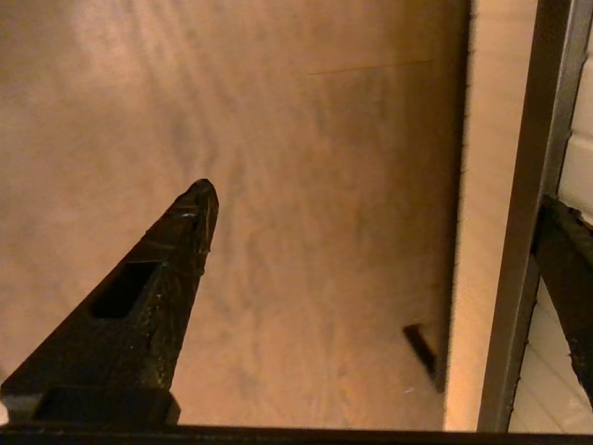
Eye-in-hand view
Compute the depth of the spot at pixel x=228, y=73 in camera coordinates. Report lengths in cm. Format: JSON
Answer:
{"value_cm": 33.0}
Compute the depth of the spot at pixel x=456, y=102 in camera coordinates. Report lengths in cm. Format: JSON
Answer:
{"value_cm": 36.6}
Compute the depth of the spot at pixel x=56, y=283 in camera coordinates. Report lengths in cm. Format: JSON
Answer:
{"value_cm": 39.1}
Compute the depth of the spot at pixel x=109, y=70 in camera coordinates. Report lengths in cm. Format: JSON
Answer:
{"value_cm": 31.6}
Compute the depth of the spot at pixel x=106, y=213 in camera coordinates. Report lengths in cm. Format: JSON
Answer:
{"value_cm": 36.8}
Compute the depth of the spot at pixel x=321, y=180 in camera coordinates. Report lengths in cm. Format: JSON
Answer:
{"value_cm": 38.6}
